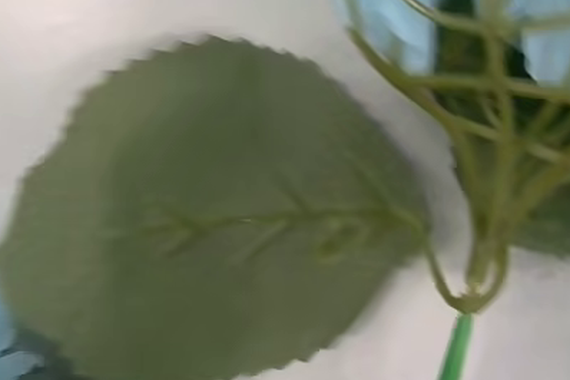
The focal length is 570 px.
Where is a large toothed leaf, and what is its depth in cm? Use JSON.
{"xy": [185, 214], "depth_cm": 14.5}
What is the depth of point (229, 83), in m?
0.146
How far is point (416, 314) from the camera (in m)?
0.147
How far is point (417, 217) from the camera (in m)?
0.145
